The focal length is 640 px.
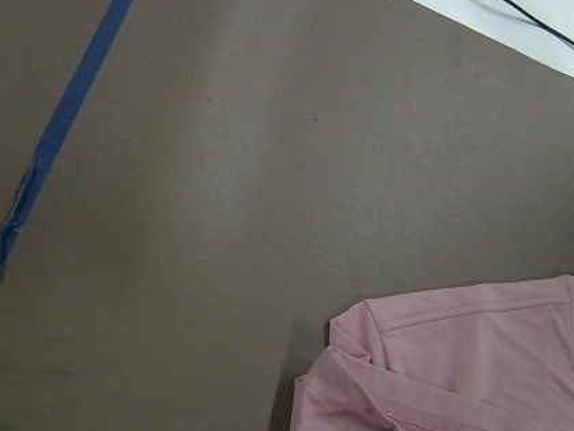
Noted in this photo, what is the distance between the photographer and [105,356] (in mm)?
273

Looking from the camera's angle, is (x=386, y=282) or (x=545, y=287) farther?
(x=545, y=287)

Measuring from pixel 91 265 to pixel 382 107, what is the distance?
0.620 feet

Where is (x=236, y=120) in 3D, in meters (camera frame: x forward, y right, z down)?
(0.335, -0.027, -0.051)

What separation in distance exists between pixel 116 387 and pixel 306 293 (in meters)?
0.10

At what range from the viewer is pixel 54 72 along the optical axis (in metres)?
0.31

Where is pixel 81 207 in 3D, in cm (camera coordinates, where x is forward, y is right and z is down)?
(29.0, -9.4, -0.3)

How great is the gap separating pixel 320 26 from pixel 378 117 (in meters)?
0.07

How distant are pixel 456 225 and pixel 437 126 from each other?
6.2cm

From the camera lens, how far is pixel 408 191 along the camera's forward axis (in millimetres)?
359

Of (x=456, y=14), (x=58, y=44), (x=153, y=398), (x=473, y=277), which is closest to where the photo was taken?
(x=153, y=398)

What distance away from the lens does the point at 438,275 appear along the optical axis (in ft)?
1.14

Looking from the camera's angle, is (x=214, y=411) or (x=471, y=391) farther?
(x=471, y=391)

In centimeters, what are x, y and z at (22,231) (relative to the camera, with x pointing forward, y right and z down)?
(27.8, -11.6, 0.7)

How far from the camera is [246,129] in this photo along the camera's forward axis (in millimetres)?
336

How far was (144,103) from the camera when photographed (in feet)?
1.05

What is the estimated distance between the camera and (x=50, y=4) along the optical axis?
1.047 ft

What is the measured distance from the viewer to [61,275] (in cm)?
27.8

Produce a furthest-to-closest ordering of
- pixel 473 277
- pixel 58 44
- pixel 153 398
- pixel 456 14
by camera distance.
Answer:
1. pixel 456 14
2. pixel 473 277
3. pixel 58 44
4. pixel 153 398

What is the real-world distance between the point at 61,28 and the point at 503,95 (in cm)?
27.0

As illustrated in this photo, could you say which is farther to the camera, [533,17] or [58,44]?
[533,17]

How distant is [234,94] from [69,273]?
129 millimetres

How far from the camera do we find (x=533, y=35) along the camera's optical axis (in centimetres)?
60.6
